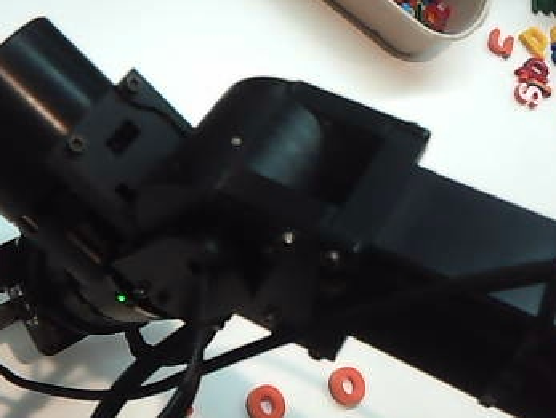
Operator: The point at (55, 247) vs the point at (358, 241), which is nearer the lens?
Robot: the point at (358, 241)
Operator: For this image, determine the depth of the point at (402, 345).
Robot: 21.2 cm
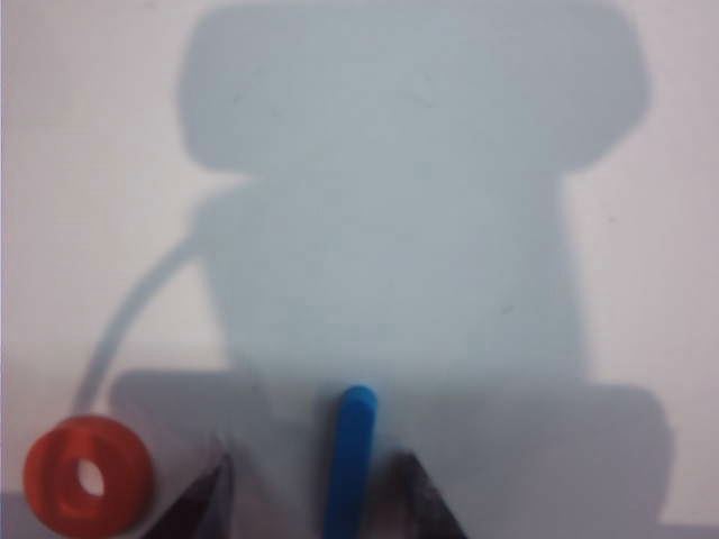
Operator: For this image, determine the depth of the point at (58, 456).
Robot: 10.3 cm
